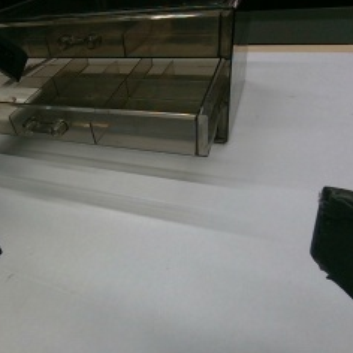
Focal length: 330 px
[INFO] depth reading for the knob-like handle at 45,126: 9 inches
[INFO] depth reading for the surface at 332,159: 10 inches
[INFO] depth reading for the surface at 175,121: 8 inches
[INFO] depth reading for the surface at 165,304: 6 inches
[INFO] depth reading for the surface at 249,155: 10 inches
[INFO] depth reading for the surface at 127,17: 9 inches
